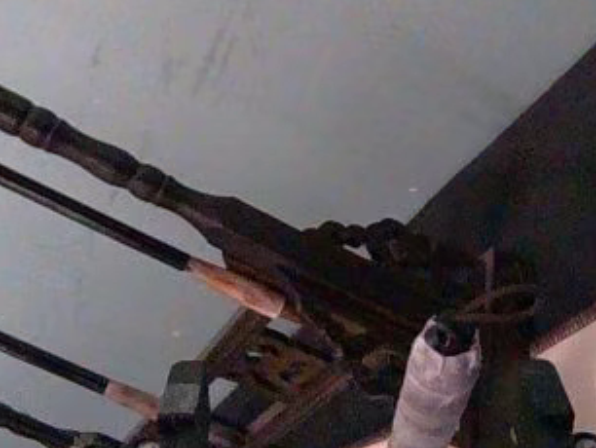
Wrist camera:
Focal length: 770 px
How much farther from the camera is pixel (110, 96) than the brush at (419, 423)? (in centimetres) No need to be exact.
Approx. 30 centimetres
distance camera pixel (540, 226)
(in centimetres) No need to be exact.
Approx. 34 centimetres
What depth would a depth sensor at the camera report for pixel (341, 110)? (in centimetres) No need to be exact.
Approx. 44 centimetres
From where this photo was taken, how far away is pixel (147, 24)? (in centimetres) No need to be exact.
Approx. 42 centimetres
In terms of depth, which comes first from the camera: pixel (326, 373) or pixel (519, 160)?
Pixel (326, 373)
